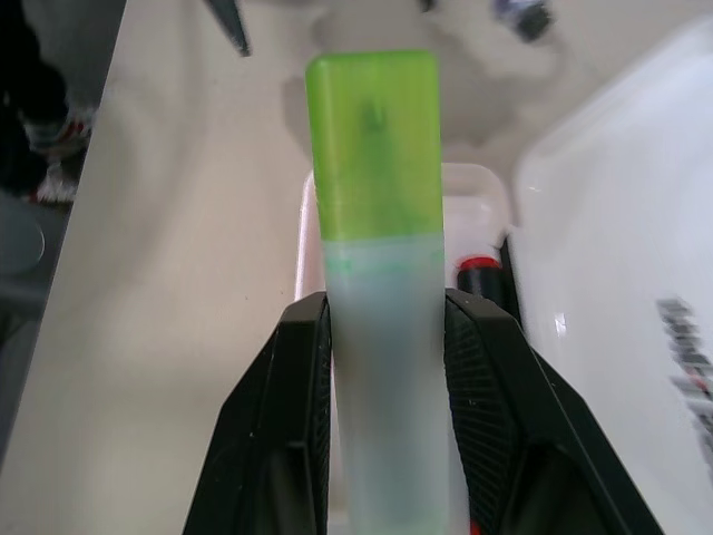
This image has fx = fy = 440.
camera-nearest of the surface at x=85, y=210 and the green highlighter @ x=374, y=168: the green highlighter @ x=374, y=168
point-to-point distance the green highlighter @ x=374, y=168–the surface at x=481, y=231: 12.6 cm
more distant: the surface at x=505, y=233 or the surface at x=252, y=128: the surface at x=252, y=128
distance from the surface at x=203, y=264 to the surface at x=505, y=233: 14.1 cm
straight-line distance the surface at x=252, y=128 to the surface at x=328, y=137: 17.6 cm
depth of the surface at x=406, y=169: 8.5 cm
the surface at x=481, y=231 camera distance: 19.8 cm
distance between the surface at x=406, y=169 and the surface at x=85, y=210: 20.4 cm
